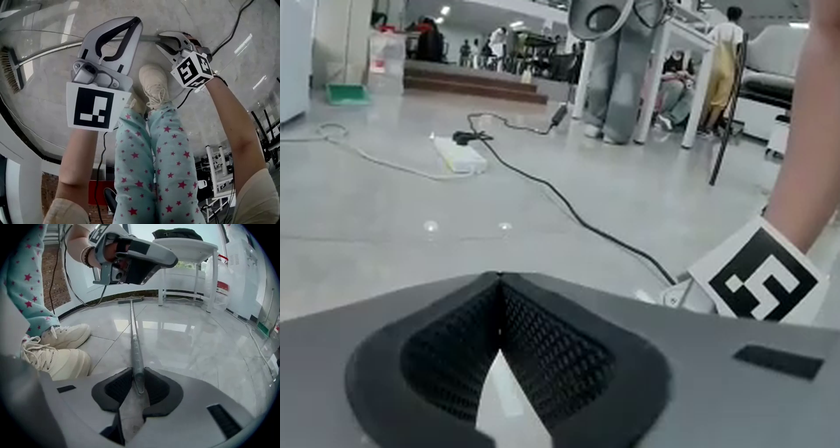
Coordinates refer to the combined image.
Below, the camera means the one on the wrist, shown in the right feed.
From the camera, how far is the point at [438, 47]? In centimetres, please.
about 279.6 centimetres
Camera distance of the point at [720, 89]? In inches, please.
about 123.2 inches
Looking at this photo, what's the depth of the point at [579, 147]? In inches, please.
about 46.9 inches
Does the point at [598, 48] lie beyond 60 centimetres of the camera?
yes
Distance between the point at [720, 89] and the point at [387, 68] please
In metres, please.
about 3.904 metres
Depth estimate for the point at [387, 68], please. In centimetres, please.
about 142.2 centimetres
